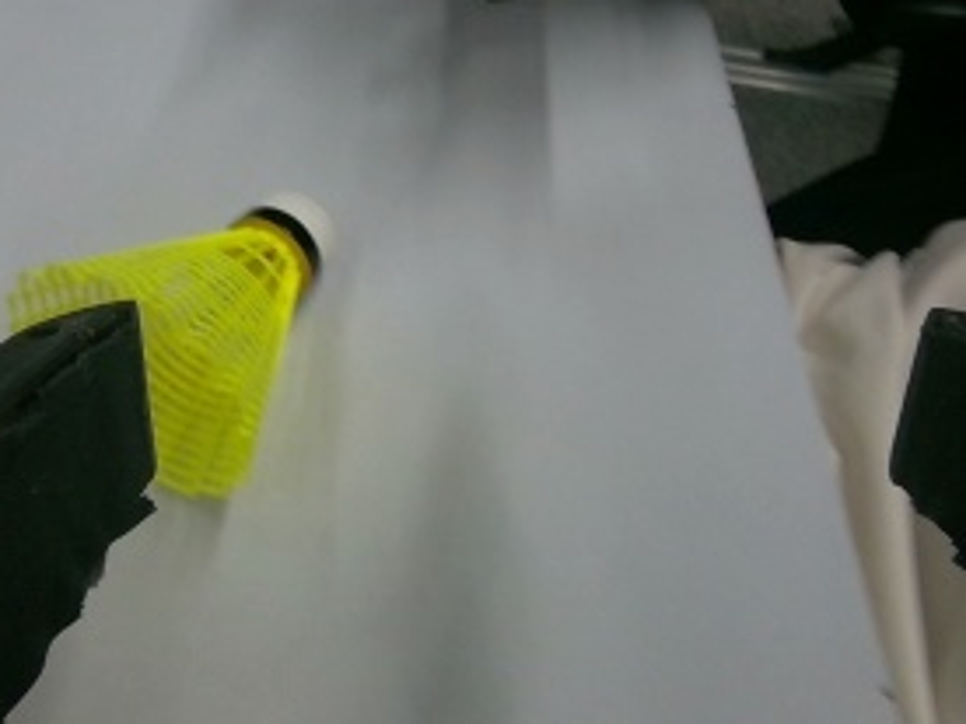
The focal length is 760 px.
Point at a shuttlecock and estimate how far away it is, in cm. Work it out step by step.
Pixel: (183, 334)
Endpoints: (160, 242), (234, 490)
Size in the image = √((234 - 160)² + (490 - 242)²) = 259 px
Actual size ≈ 6.3 cm
Depth = focal length · actual size / size in the image = 760 · 6.3 / 259 = 18.5 cm
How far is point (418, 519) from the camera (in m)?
0.194
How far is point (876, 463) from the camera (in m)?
0.240
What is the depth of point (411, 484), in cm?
19.8
